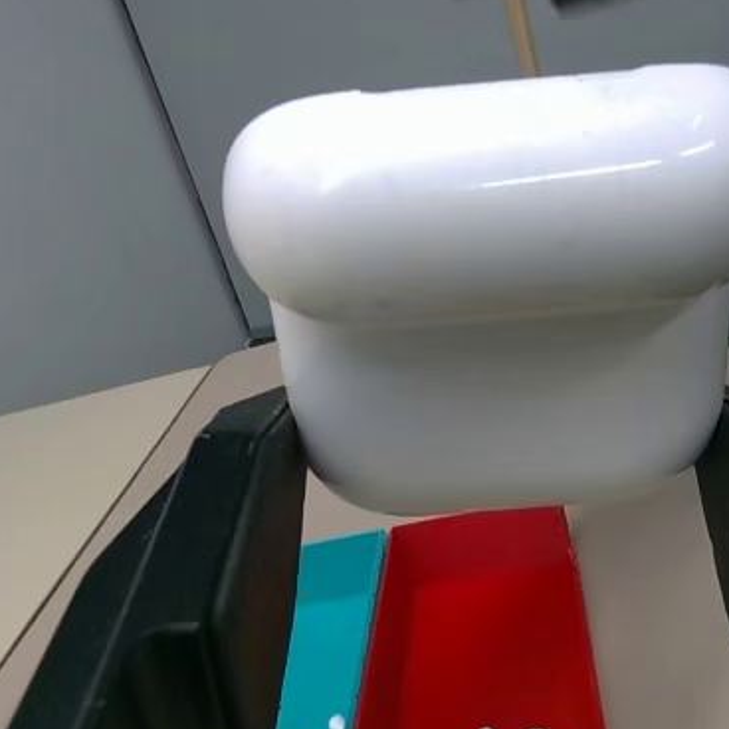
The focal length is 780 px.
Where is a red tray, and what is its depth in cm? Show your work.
Position in the image: (434, 670)
Opposite edges: (367, 664), (591, 661)
Apparent size = √((591 - 367)² + (664 - 661)²) = 224 px
True size ≈ 7.7 cm
Distance = focal length × true size / apparent size = 780 × 7.7 / 224 = 26.8 cm
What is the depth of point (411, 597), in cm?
32.6
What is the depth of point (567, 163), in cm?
6.6
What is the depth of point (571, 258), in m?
0.067
